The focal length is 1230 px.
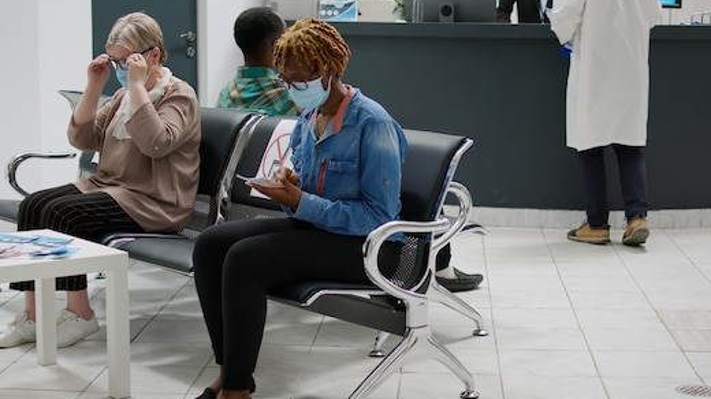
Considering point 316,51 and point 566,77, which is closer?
point 316,51

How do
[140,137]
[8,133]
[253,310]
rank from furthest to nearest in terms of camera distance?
1. [8,133]
2. [140,137]
3. [253,310]

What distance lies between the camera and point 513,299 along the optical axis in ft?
16.2

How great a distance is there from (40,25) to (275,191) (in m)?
2.83

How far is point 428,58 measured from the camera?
258 inches

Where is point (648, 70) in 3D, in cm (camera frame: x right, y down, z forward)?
(150, -66, 632)

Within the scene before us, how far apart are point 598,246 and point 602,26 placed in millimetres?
1086

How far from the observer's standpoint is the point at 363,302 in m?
3.49

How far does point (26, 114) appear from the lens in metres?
5.86

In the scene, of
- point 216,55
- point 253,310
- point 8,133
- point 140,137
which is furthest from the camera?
point 216,55

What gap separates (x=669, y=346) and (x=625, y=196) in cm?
200

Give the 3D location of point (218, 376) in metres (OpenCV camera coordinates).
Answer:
(-0.43, 0.55, 3.85)

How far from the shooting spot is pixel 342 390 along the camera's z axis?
3.72 m

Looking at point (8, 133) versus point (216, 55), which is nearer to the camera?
point (8, 133)

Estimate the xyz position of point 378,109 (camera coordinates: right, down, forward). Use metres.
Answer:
(0.06, -0.25, 3.50)

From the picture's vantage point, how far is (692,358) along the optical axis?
13.5ft

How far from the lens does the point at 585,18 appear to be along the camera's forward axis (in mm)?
6077

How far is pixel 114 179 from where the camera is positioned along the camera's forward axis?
437 centimetres

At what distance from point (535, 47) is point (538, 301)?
1959mm

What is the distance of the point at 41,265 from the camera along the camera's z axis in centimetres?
343

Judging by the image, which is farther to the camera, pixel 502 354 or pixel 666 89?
pixel 666 89

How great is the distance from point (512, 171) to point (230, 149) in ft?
8.36

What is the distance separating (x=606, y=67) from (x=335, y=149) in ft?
9.67
